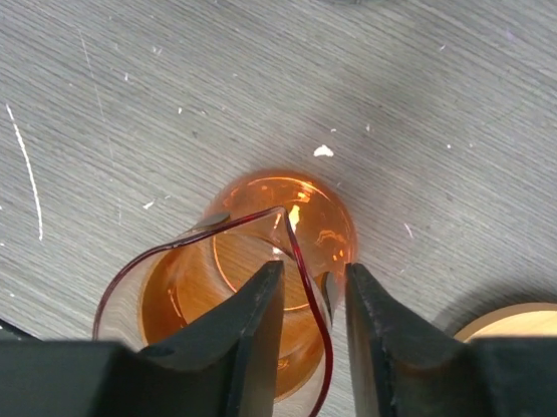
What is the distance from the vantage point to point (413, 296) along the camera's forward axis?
0.802ft

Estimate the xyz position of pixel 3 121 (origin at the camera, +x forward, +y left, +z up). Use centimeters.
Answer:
(26.7, 15.8, 5.0)

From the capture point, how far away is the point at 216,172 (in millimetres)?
251

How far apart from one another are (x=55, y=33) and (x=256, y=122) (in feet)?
0.399

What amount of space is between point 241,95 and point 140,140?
0.210 ft

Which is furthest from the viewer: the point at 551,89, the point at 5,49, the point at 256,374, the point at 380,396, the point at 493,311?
the point at 5,49

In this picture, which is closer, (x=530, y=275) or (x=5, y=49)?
(x=530, y=275)

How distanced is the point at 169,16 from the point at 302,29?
72mm

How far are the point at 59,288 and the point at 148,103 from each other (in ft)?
0.421

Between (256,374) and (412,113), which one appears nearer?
(256,374)

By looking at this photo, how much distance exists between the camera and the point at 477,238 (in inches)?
9.17

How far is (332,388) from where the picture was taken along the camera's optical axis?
263mm

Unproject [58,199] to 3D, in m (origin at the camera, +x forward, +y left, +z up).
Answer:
(0.270, 0.129, 0.005)

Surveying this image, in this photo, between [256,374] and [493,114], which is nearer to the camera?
[256,374]

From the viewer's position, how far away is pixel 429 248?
23.8 cm

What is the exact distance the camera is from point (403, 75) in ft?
0.740

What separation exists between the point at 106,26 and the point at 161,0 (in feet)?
0.111

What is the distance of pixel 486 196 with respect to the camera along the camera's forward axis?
0.229m

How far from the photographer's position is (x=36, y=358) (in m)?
0.035

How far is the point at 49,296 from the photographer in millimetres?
283

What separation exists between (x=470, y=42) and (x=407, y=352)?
19.9 centimetres

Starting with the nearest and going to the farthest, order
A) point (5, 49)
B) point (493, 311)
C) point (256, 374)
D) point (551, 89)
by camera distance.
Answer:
point (256, 374) < point (551, 89) < point (493, 311) < point (5, 49)

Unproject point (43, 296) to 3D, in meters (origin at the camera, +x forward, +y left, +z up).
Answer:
(0.283, 0.145, -0.055)
